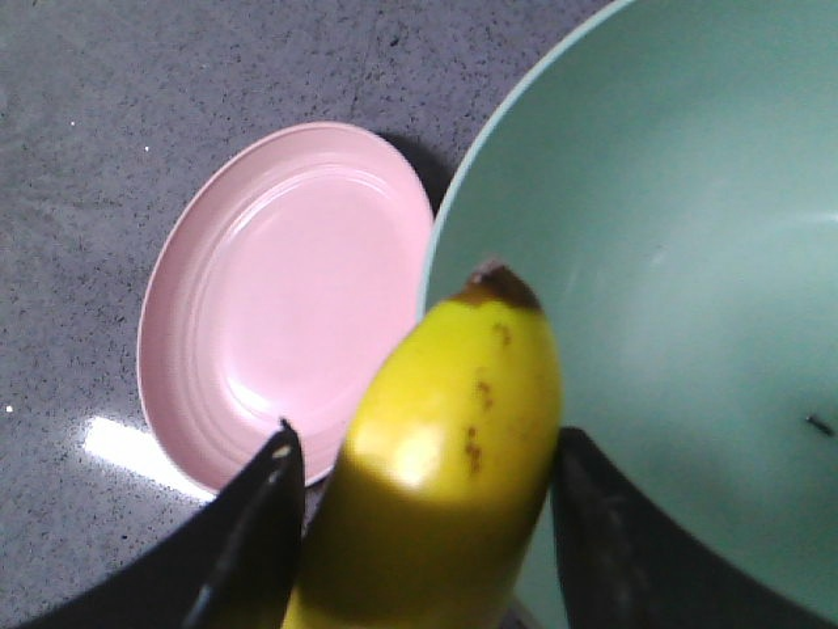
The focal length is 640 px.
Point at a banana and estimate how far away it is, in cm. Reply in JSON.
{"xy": [414, 544], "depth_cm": 9.8}
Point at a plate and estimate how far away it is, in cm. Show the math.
Position in the image: (283, 291)
Opposite edges: (182, 469), (374, 135)
Apparent size = sqrt((374 - 182)^2 + (469 - 135)^2) = 385 px
Actual size ≈ 19.1 cm
Depth = focal length * actual size / apparent size = 640 * 19.1 / 385 = 31.8 cm
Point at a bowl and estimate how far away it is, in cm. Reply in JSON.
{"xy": [652, 176], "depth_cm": 22.7}
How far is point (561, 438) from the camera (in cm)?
11.0
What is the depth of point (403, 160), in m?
0.294
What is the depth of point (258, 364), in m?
0.340
